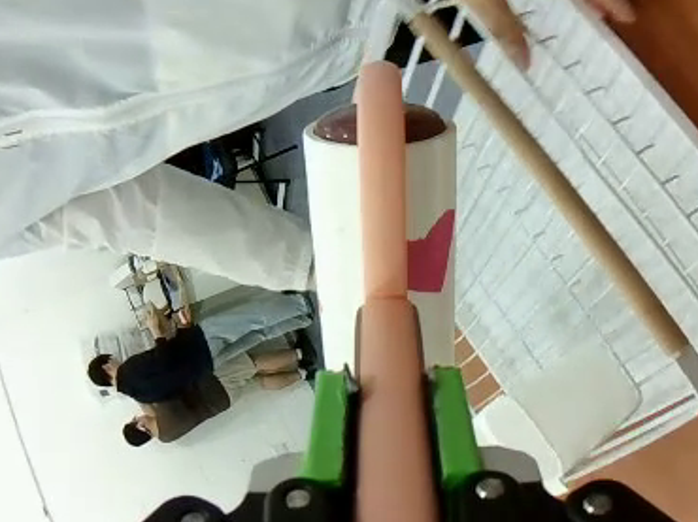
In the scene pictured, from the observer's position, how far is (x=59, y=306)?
511.9 cm

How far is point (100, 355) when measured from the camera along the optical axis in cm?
464.5

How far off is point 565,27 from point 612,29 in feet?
0.12

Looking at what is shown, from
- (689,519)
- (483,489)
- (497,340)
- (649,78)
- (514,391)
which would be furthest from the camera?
(497,340)

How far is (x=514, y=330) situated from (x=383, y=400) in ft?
2.07

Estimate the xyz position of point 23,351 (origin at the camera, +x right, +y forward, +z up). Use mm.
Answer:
(-2565, 4917, -709)

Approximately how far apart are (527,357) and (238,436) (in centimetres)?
446.0

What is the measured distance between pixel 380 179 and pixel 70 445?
16.920 ft

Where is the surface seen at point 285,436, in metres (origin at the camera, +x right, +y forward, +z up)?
(-0.482, 4.966, -1.306)

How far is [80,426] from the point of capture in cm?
475.2

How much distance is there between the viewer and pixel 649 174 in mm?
419

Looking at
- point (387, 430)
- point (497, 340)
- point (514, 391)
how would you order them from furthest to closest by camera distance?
point (497, 340)
point (514, 391)
point (387, 430)

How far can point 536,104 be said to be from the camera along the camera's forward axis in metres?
0.53

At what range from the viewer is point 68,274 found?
16.561ft

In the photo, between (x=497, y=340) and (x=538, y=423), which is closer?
(x=538, y=423)

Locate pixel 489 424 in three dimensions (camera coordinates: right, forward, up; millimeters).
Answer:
(108, 512, -128)

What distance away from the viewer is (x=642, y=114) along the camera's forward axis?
16.44 inches

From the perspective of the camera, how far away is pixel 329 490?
11.0 cm

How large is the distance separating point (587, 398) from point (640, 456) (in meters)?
0.20

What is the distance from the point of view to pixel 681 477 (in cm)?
54.4

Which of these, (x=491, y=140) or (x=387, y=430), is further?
(x=491, y=140)

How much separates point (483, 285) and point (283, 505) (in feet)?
2.24

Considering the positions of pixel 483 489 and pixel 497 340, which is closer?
pixel 483 489
